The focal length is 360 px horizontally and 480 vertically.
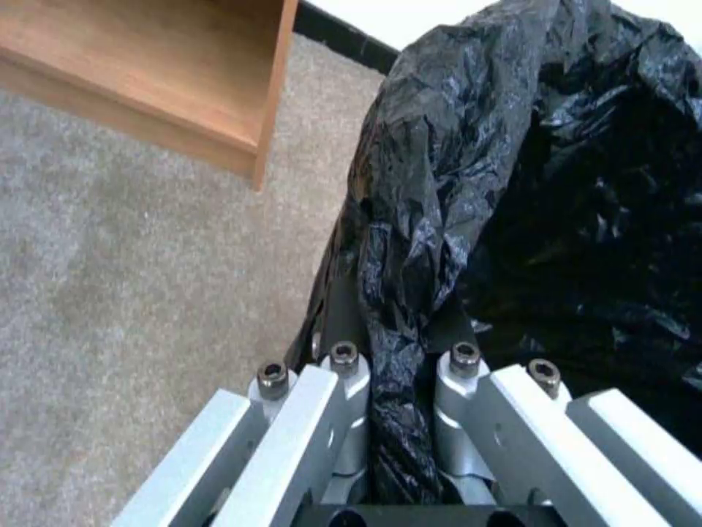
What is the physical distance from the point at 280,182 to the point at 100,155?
234mm

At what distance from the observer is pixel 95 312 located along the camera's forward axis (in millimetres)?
391

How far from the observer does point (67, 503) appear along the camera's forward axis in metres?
0.327

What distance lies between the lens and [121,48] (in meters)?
0.454

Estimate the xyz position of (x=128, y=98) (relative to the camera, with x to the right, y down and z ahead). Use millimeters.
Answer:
(-276, -157, 438)

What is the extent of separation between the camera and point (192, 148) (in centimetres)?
49.9

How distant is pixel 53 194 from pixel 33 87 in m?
0.114

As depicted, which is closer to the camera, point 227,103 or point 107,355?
point 107,355

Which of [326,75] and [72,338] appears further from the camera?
[326,75]

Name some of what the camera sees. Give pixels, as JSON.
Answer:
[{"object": "crinkly black liner", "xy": [453, 190]}]

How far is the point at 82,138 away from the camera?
1.500 feet

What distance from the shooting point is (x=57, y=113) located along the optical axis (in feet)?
1.496

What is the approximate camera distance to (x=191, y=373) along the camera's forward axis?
0.406m

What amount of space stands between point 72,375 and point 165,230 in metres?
0.158

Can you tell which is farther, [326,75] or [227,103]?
[326,75]

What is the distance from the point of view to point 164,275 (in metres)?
0.434

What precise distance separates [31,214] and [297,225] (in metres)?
0.311

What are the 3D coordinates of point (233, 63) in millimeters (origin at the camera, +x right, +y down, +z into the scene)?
(-170, -222, 514)
